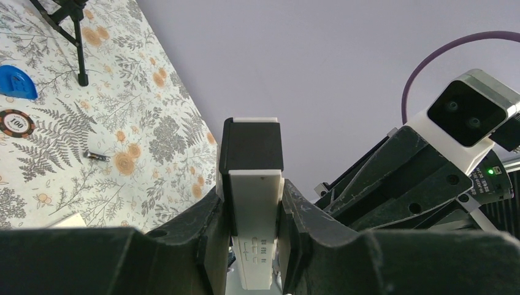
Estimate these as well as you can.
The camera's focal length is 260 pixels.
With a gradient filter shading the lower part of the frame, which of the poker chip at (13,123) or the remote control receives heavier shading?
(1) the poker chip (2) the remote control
2

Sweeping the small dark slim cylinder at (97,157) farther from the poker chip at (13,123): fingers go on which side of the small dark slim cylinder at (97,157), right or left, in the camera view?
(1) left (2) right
1

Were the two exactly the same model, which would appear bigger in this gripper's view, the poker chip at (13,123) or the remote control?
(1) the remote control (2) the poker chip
1

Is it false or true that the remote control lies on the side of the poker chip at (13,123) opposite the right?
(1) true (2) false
2

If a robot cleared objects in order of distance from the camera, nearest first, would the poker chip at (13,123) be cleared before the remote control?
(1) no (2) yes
1

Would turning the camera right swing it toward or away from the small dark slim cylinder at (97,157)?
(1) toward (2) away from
2

